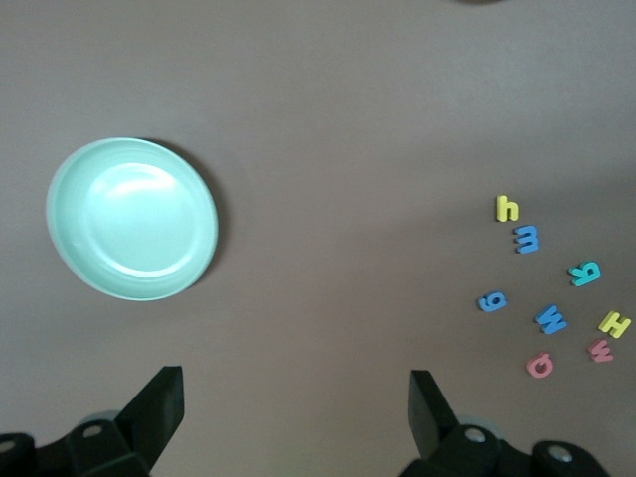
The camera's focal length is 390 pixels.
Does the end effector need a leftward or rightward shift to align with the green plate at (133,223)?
left
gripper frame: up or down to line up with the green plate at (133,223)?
up
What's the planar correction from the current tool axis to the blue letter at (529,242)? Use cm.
right by 28.2 / up by 3.2
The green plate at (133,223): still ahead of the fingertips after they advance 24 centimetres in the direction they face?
yes
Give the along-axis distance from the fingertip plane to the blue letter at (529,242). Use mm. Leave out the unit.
343
